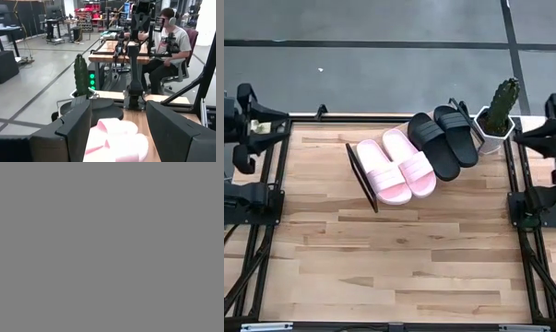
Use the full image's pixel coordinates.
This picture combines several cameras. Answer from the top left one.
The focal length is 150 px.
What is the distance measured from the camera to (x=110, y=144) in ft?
1.378

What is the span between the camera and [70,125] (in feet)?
0.213

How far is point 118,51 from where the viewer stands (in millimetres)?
2014

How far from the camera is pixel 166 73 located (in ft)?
6.320

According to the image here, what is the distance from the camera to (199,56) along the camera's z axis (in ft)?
14.259

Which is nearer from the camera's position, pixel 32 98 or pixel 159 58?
pixel 159 58

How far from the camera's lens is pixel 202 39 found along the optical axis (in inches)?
190.72

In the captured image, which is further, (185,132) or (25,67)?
(25,67)

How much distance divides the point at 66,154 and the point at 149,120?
2.39 inches

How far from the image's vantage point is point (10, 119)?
220.8 cm

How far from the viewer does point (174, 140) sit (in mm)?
70

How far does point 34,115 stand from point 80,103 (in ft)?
6.595

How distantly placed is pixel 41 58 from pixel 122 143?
16.660 feet

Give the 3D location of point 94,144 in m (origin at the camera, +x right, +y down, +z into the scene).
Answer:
(-0.042, 0.202, 0.464)

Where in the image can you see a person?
[175,40]

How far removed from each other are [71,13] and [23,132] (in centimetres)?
562.9

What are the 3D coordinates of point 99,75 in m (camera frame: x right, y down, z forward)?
(-0.136, -0.091, 2.395)
